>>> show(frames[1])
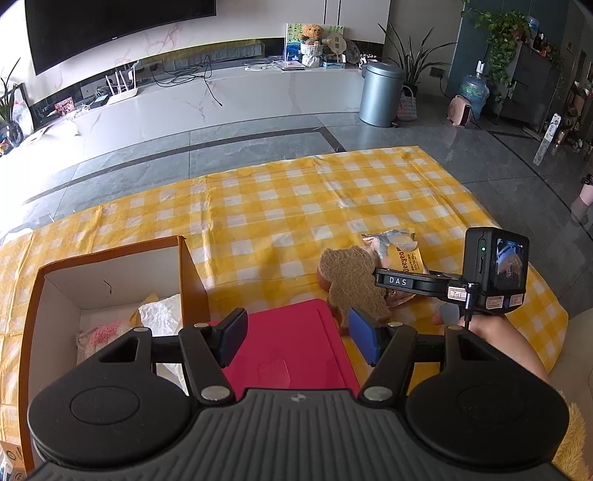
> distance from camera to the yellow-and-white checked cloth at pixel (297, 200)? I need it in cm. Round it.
47 cm
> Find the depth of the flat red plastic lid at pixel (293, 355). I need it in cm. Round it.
20 cm
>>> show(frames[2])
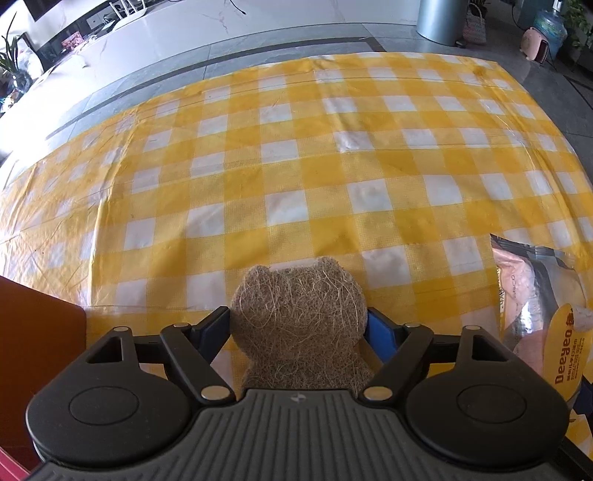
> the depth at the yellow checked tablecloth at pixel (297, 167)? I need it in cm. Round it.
21 cm
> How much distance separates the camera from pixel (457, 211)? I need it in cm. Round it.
18 cm
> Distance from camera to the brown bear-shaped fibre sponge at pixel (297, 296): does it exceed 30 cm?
no
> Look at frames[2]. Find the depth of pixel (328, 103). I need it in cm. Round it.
24 cm
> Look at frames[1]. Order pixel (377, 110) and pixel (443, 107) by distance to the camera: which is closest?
pixel (377, 110)
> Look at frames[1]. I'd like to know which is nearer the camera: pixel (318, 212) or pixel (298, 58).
pixel (318, 212)
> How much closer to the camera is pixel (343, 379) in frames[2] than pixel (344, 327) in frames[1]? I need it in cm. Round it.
19 cm
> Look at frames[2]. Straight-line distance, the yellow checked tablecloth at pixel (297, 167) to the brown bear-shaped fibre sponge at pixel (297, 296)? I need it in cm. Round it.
11 cm
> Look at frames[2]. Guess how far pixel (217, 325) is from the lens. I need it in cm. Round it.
12 cm
